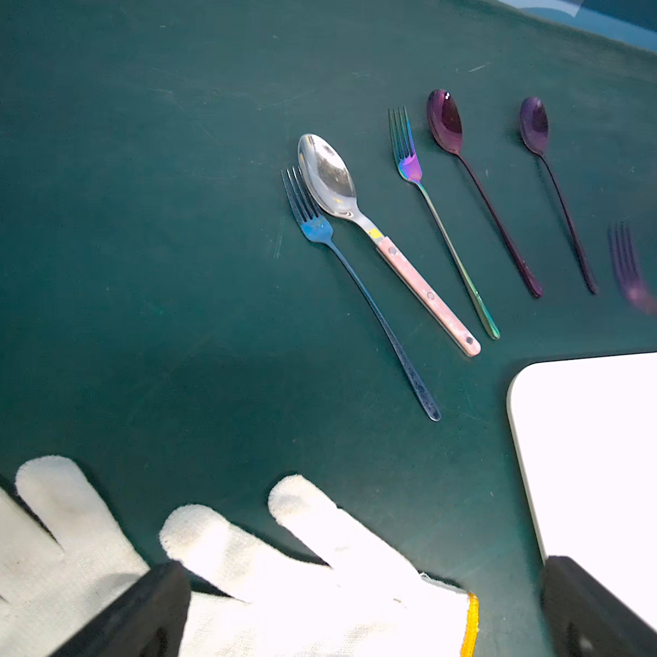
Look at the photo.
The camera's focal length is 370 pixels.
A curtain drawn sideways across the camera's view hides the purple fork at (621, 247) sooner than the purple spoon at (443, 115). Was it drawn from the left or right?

Right.

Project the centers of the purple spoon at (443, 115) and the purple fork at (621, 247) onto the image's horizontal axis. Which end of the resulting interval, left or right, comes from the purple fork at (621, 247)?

Right.

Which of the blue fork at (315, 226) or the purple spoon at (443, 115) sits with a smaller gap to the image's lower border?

The blue fork.

